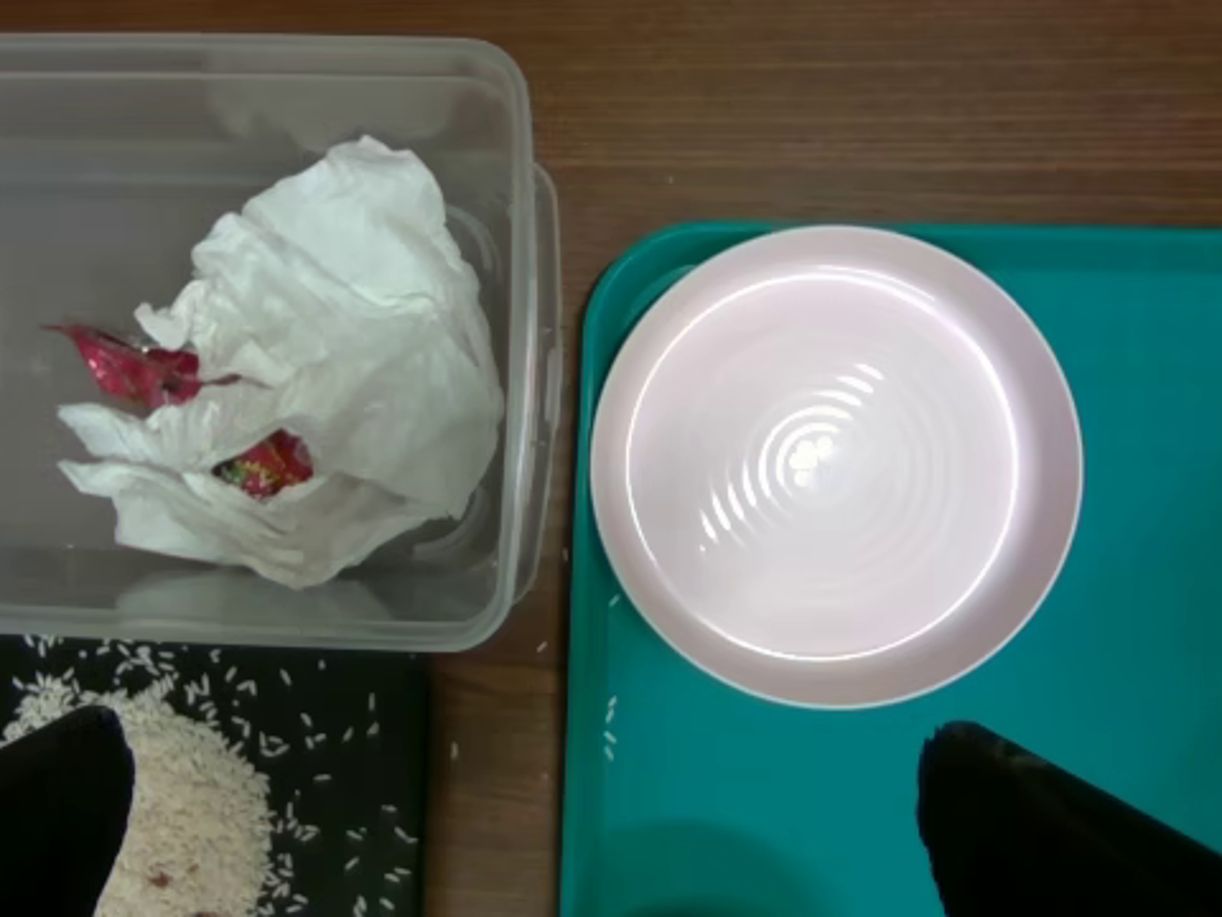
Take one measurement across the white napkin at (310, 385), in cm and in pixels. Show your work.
Actual span ≈ 15.8 cm
Edges: (118, 506), (474, 283)
Span in the image = √((474 − 118)² + (506 − 283)²) = 420 px
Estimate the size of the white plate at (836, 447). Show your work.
Actual span ≈ 18.4 cm
Edges: (591, 467), (1080, 467)
Span in the image = 1080 − 591 = 489 px
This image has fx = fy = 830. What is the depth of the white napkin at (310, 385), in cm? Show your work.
Distance = focal length × actual span / span in the image = 830 × 15.8 / 420 = 31.2 cm
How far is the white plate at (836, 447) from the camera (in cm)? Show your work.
Distance = focal length × actual span / span in the image = 830 × 18.4 / 489 = 31.2 cm
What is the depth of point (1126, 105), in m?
0.333
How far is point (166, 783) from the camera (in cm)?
34.9
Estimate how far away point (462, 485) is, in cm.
32.2
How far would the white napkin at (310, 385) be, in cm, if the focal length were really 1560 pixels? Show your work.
Distance = focal length × actual span / span in the image = 1560 × 15.8 / 420 = 58.7 cm
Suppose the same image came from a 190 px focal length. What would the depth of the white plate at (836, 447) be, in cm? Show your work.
Distance = focal length × actual span / span in the image = 190 × 18.4 / 489 = 7.1 cm
